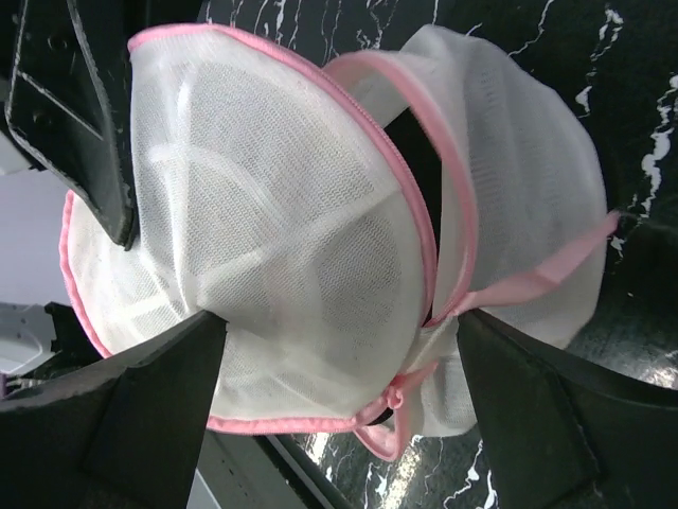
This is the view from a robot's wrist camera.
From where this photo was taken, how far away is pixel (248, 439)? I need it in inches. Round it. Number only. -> 16
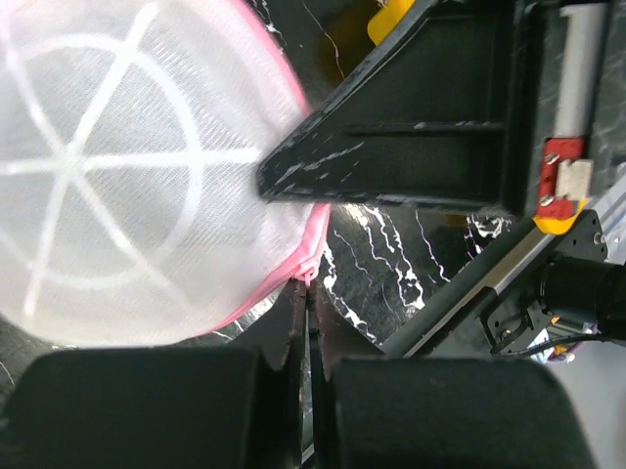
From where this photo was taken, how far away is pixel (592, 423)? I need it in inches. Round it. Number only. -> 19
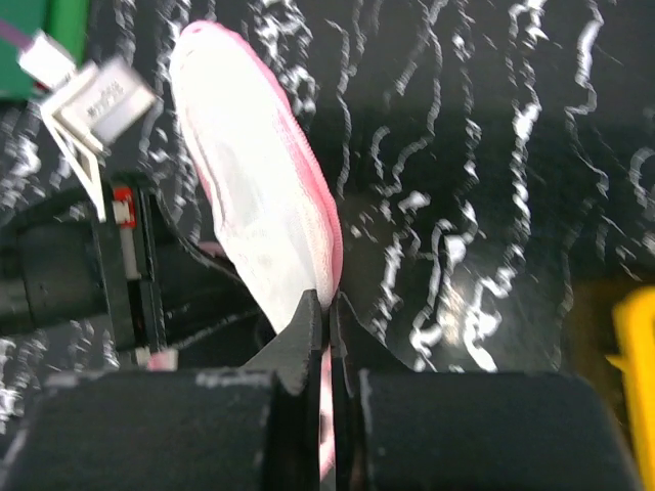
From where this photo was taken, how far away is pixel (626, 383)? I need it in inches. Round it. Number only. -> 11
